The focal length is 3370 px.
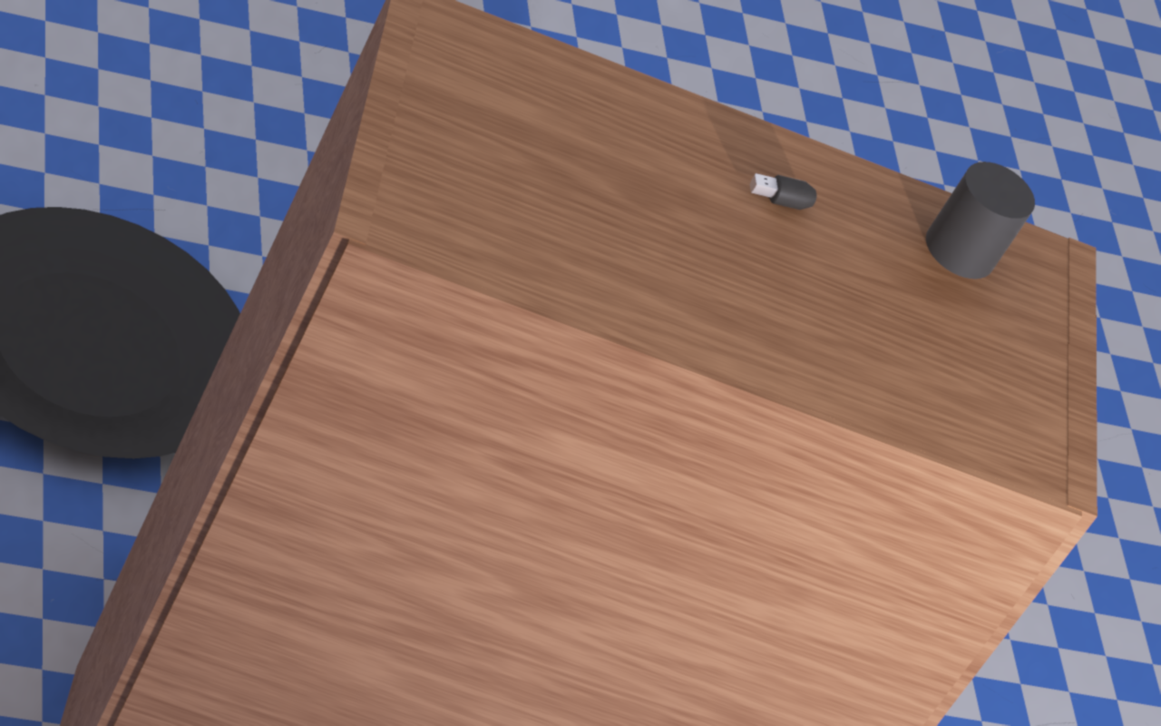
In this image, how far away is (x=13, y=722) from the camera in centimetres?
207.3

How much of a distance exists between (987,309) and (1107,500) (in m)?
0.915

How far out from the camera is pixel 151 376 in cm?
230.5

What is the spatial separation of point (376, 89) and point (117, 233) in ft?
2.445

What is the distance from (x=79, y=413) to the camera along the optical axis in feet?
7.403

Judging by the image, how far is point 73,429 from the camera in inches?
87.94

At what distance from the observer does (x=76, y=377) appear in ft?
7.473

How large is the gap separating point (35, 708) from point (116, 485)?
0.655ft

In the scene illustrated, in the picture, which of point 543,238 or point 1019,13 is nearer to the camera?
point 543,238

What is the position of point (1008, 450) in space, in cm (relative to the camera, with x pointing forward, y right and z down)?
(165.8, 21.1, 4.3)

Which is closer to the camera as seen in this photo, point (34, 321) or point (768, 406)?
point (768, 406)

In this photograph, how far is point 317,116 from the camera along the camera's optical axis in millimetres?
2554

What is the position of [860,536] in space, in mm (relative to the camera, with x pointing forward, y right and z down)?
(1673, 139, 86)

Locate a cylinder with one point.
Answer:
[980,220]

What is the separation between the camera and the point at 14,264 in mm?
2318

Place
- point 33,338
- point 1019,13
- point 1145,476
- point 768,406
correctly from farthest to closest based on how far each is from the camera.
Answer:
point 1019,13 → point 1145,476 → point 33,338 → point 768,406

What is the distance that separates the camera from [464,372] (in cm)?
162.5

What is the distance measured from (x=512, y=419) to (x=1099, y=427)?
111.3 centimetres
